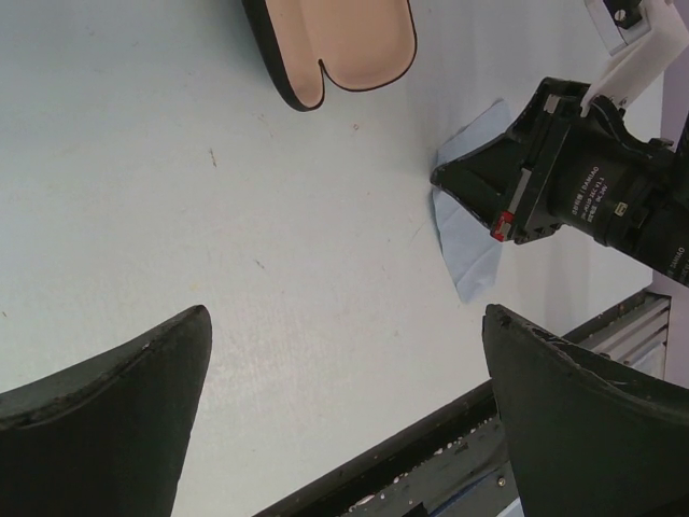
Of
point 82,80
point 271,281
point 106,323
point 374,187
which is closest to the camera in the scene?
point 82,80

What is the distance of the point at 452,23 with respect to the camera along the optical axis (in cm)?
36.3

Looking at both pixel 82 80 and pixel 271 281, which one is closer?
pixel 82 80

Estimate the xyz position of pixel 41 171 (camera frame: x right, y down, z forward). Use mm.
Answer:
(-142, -41, 218)

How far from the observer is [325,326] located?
32.8 centimetres

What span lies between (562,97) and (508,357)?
19.4 centimetres

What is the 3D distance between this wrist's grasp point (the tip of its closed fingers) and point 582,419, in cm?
7.9

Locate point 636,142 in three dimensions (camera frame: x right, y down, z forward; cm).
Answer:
(16.1, -6.4, 25.1)

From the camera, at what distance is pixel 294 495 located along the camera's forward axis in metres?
0.333

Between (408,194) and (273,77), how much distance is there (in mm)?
154

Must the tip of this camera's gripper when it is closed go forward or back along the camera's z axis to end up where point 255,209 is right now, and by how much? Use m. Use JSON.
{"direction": "forward", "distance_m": 0.136}

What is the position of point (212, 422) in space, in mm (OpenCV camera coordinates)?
(-81, 102, 286)

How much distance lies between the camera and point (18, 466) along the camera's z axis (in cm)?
6.3

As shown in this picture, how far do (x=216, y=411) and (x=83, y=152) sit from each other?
0.545 feet

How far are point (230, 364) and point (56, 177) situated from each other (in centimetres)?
14.1

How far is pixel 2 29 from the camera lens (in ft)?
0.666

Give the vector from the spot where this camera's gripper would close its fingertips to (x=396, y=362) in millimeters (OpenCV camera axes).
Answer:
(42, 66, 225)

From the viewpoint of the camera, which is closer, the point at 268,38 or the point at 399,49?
the point at 268,38

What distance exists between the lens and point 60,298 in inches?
9.02

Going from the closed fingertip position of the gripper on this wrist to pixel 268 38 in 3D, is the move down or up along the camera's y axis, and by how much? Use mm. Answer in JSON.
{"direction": "up", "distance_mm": 128}

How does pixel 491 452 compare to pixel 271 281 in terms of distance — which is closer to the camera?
pixel 271 281

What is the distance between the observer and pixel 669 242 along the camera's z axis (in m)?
0.236

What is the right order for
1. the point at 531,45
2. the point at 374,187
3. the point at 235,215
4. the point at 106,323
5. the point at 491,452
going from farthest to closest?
1. the point at 491,452
2. the point at 531,45
3. the point at 374,187
4. the point at 235,215
5. the point at 106,323

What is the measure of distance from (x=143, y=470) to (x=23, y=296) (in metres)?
0.164

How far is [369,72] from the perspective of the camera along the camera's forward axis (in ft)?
0.952

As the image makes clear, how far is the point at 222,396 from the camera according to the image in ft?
0.943

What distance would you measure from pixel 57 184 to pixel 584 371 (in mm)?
235
